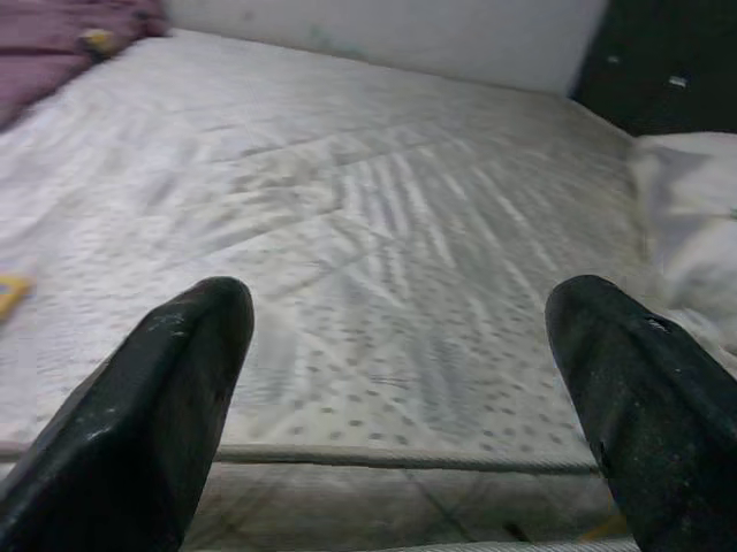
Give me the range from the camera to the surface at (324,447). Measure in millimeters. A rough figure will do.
That's 309mm.
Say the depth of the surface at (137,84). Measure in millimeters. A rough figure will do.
Somewhere near 828mm.
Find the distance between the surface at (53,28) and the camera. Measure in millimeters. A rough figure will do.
Around 867mm.
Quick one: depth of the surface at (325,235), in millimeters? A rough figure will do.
That's 529mm.
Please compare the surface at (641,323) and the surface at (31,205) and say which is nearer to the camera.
That would be the surface at (641,323).
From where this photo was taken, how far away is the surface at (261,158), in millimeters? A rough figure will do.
About 667mm.
